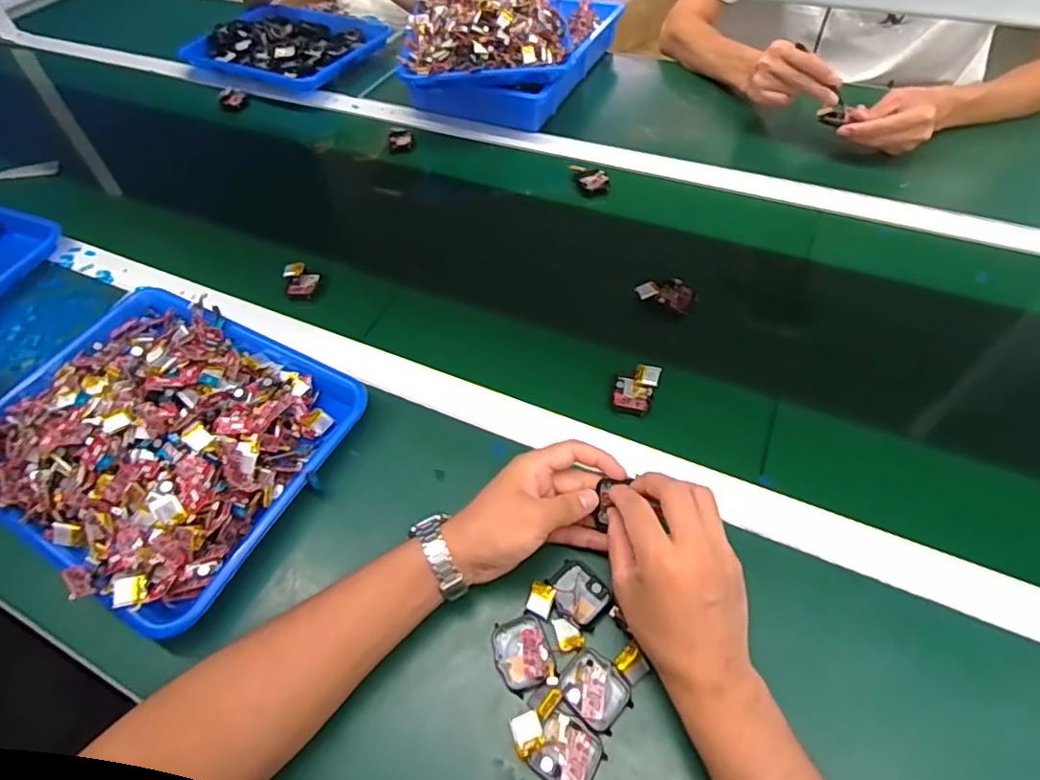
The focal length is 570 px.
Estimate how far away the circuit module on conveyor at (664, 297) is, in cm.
61.7
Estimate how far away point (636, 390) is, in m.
0.537
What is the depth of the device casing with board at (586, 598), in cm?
43.2
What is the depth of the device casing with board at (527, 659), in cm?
40.7
